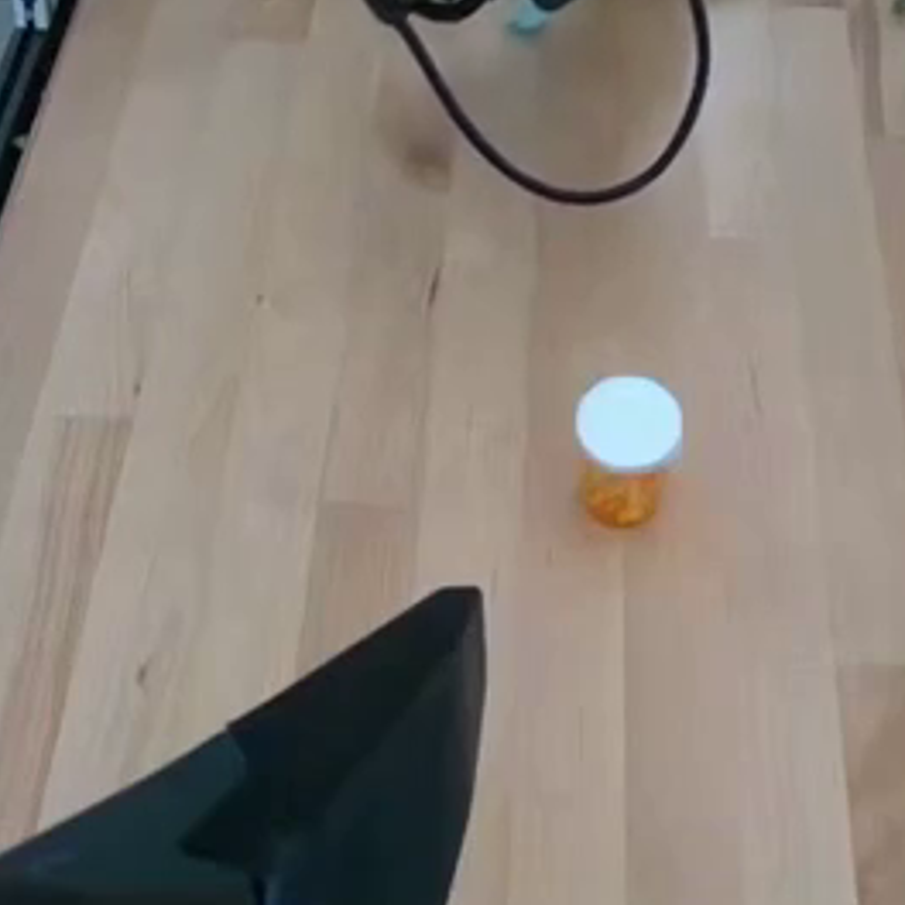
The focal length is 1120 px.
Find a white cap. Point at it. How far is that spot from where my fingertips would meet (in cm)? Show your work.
Where the fingertips would meet: at (730, 627), depth ≈ 10.9 cm
White cap: at (632, 409), depth ≈ 47.5 cm
Forward = object depth − fingertip depth = 47.5 − 10.9 = 36.6 cm
Right of the fingertips ≈ -0.6 cm
Down from the fingertips ≈ -3.0 cm
Straight-line distance = √(forward² + right² + down²) = √(36.6² + (-0.6)² + (-3.0)²) = 36.7 cm
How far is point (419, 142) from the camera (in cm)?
63.1
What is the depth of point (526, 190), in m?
0.618
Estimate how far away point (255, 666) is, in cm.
47.8
